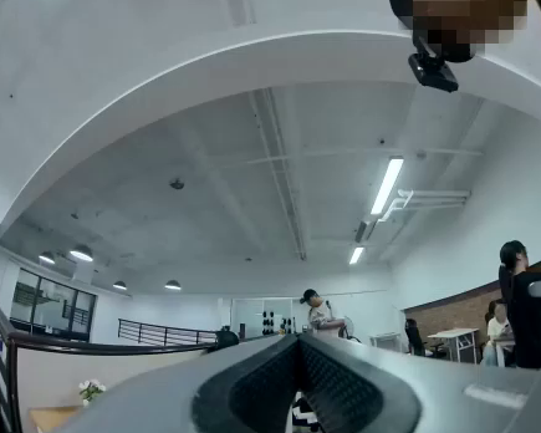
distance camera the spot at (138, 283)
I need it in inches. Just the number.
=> 258.9
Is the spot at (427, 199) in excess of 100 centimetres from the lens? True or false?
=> True.
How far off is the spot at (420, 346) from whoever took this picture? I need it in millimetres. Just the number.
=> 2000
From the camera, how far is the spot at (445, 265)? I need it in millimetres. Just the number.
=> 2611
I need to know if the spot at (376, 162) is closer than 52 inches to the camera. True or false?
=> False.
